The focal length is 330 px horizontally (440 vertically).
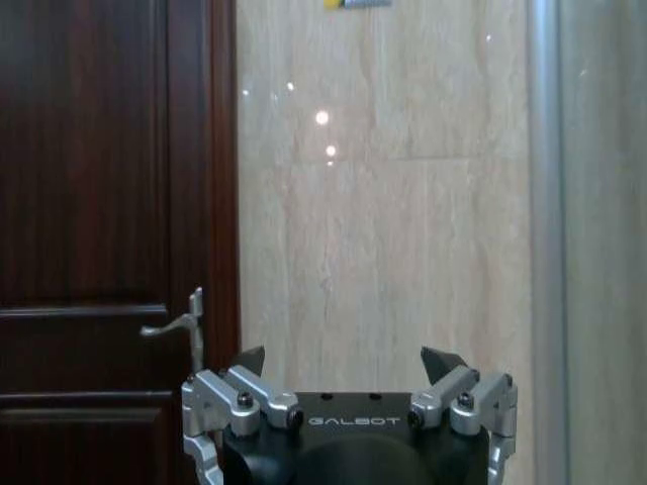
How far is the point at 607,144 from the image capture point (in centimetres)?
49.3

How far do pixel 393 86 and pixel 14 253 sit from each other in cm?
76.9

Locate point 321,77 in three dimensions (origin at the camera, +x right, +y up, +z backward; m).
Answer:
(-0.010, 0.202, -0.517)

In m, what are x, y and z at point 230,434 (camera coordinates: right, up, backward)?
(-0.036, -0.052, -0.120)

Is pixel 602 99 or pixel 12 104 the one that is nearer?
pixel 602 99

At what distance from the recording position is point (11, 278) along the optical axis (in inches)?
25.64

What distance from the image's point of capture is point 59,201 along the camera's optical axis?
646 mm

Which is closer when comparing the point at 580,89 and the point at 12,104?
the point at 580,89

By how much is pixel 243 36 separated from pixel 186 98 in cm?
17.3

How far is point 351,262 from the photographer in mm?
509

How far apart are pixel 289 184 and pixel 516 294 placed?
1.204 ft

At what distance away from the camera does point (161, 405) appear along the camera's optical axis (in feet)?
2.034

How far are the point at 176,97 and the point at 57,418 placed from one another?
0.524 meters

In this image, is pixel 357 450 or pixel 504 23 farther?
pixel 504 23

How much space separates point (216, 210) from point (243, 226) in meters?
0.044

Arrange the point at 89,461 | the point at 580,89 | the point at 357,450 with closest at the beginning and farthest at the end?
the point at 357,450
the point at 580,89
the point at 89,461

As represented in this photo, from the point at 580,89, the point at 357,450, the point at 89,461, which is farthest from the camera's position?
the point at 89,461

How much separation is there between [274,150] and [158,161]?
0.269 metres

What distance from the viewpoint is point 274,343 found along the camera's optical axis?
516mm

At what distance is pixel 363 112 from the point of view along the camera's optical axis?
512mm

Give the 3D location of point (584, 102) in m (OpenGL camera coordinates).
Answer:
(0.356, 0.152, -0.454)

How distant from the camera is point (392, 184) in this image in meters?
0.507

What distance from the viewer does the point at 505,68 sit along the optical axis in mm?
498
